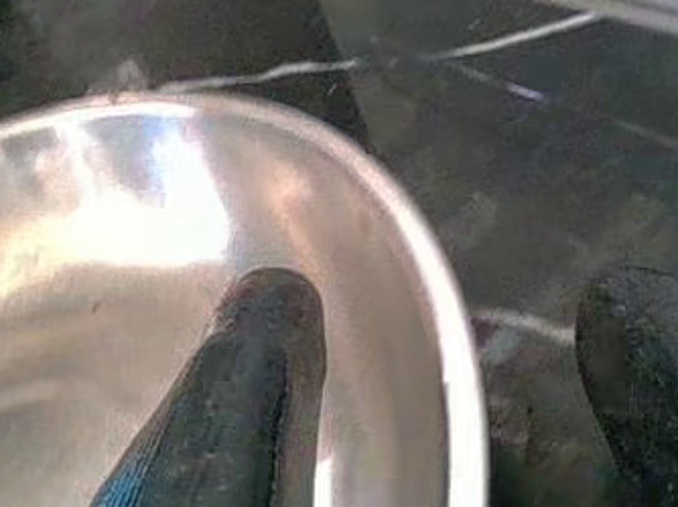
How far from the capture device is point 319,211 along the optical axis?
0.473 ft

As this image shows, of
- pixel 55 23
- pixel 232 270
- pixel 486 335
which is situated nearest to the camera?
pixel 486 335

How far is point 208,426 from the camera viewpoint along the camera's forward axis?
0.223ft

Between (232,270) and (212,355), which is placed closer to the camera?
(212,355)

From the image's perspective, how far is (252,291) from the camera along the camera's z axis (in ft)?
0.304

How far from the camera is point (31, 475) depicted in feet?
0.518

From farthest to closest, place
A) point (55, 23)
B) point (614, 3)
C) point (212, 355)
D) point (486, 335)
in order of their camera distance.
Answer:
1. point (55, 23)
2. point (614, 3)
3. point (486, 335)
4. point (212, 355)

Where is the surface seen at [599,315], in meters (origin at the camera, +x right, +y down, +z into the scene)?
(0.031, 0.007, 0.094)

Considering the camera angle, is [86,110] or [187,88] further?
[187,88]

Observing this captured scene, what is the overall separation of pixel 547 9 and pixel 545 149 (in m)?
0.053

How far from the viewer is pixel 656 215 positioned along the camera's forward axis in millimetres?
146

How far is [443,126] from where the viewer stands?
18.4cm

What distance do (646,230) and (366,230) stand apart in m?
0.054

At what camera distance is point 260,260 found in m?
0.162

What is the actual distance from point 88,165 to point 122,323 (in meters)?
0.036

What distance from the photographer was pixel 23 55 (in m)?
0.298

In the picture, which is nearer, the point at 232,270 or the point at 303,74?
the point at 232,270

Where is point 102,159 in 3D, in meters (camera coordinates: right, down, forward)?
(-0.052, -0.021, 0.178)

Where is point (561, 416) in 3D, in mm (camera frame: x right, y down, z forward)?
(34, 25, 122)

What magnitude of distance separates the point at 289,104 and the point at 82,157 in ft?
0.186

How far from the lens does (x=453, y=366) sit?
9.0cm

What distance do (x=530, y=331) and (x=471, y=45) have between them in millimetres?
94

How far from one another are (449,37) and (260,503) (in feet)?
0.550
